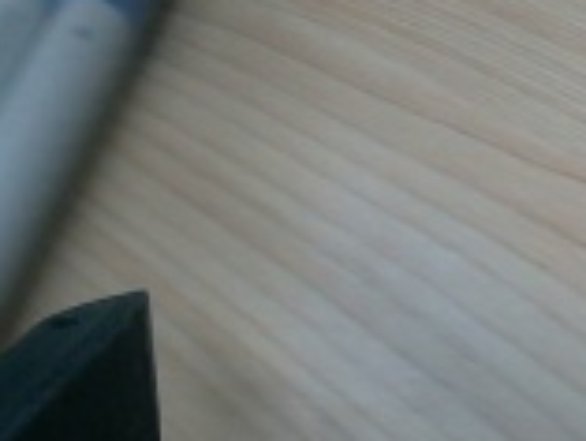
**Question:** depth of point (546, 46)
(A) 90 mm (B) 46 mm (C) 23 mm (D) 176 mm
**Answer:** (D) 176 mm

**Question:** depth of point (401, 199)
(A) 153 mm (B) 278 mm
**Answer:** (A) 153 mm

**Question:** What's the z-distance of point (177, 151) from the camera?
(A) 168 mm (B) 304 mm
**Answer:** (A) 168 mm

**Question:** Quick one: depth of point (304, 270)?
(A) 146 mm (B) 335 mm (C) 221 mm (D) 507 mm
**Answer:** (A) 146 mm

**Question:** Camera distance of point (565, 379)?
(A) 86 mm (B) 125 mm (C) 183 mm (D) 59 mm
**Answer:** (B) 125 mm

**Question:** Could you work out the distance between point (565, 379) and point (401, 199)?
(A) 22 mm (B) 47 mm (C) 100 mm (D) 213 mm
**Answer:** (B) 47 mm

